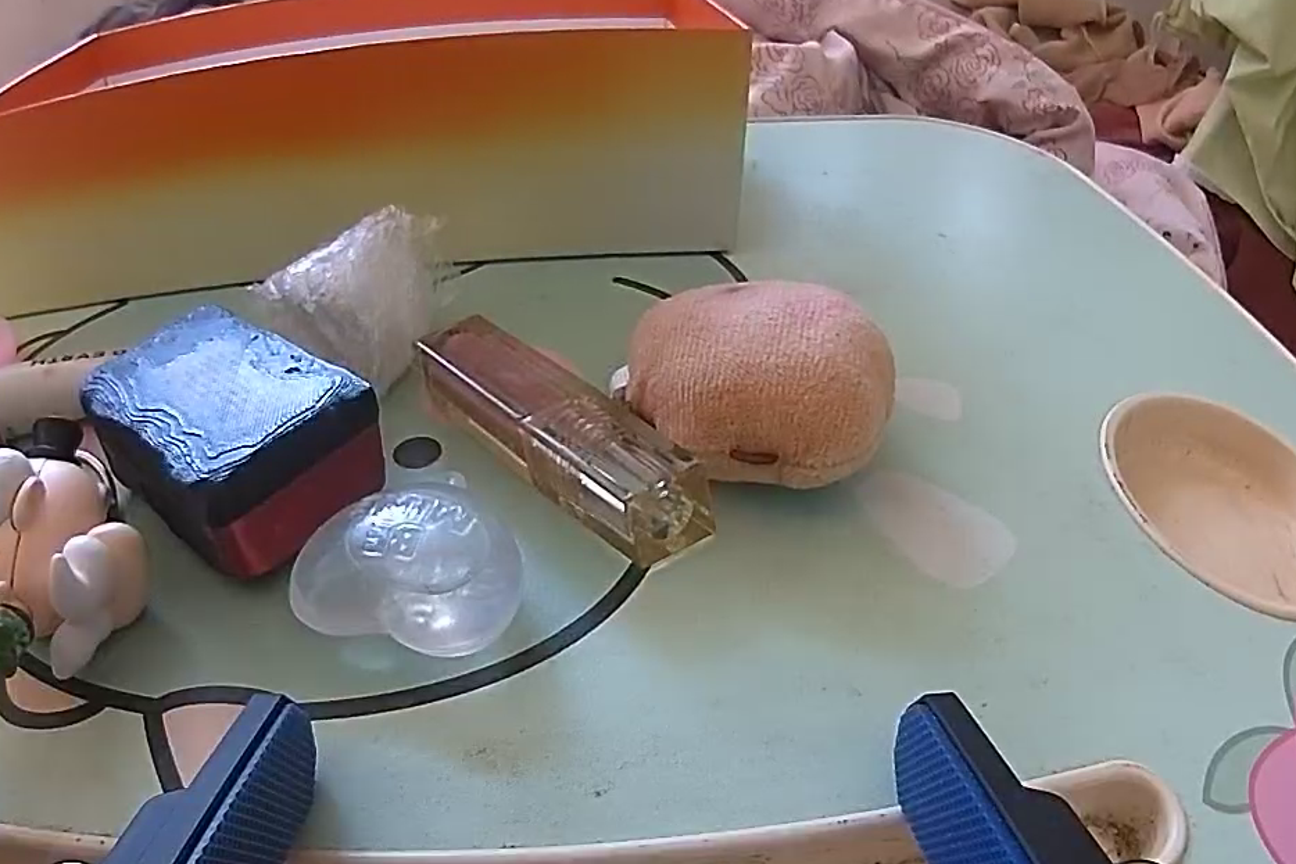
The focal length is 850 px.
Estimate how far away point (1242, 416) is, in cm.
18.9
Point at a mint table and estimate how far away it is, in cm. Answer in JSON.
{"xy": [953, 261], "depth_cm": 24.9}
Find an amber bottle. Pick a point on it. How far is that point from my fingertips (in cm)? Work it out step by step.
Where the fingertips would meet: at (615, 715), depth ≈ 12.9 cm
Amber bottle: at (565, 434), depth ≈ 15.4 cm
Ahead = object depth − fingertip depth = 15.4 − 12.9 = 2.5 cm
Right of the fingertips ≈ -0.9 cm
Down from the fingertips ≈ -4.5 cm
Straight-line distance = √(ahead² + right² + down²) = √(2.5² + (-0.9)² + (-4.5)²) = 5.2 cm
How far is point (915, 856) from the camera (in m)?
0.112
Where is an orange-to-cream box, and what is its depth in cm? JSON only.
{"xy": [357, 164], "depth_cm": 21.3}
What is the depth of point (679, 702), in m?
0.129
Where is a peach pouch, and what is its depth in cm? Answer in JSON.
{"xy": [766, 400], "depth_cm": 14.5}
